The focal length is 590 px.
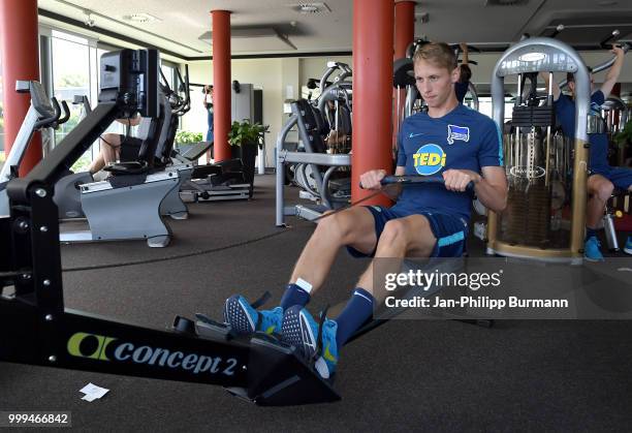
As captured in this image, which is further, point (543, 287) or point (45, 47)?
point (45, 47)

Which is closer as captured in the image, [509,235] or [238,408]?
[238,408]

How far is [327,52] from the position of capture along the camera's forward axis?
1355 cm

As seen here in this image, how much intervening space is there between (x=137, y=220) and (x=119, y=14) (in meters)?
6.35

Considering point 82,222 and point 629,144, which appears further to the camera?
point 629,144

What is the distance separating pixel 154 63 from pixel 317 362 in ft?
3.09

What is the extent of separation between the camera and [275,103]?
14.4 metres

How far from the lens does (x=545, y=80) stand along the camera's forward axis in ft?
12.0

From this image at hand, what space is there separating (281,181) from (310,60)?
9.86 metres

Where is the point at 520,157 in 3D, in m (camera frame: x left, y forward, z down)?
(-1.20, 3.45, -0.35)

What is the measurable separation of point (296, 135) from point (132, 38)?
4.56 meters

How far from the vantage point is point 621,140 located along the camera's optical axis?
593cm

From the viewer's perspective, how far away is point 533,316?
8.77 ft

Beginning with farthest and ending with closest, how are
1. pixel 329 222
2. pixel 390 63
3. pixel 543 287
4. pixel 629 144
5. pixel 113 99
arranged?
1. pixel 629 144
2. pixel 390 63
3. pixel 543 287
4. pixel 329 222
5. pixel 113 99

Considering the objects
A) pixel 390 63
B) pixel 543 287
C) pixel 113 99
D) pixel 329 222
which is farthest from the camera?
pixel 390 63

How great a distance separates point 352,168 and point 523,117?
1.61 m

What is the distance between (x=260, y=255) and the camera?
13.0 feet

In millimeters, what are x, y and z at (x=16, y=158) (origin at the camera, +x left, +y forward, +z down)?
(1678, 3289, -323)

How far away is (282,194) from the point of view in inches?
200

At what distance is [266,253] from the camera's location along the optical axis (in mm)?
4047

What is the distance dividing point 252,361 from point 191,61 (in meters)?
14.1

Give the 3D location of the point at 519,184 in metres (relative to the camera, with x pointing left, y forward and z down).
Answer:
(-1.23, 3.55, -0.19)

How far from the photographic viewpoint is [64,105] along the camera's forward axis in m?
3.78
